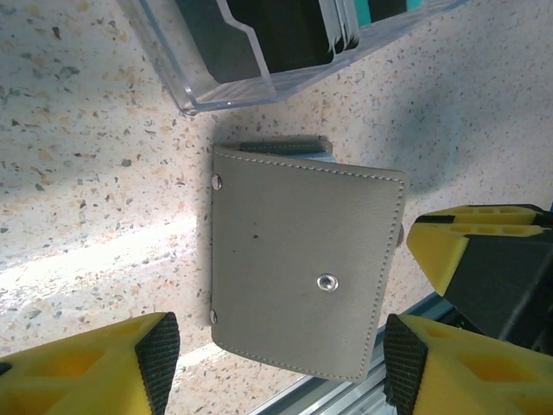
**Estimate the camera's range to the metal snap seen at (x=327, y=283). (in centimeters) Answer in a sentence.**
The metal snap seen at (x=327, y=283) has a depth from the camera of 14.8 cm.

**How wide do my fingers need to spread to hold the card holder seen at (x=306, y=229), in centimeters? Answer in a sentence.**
The breadth of the card holder seen at (x=306, y=229) is about 8.0 cm.

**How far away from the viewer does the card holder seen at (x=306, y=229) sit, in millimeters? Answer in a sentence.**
The card holder seen at (x=306, y=229) lies at roughly 143 mm from the camera.

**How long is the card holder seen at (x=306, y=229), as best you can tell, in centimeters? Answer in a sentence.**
Along its longest axis, the card holder seen at (x=306, y=229) measures 12.1 cm.

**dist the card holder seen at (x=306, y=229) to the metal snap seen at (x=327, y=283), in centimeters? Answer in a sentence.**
The straight-line distance between the card holder seen at (x=306, y=229) and the metal snap seen at (x=327, y=283) is 2.6 cm.

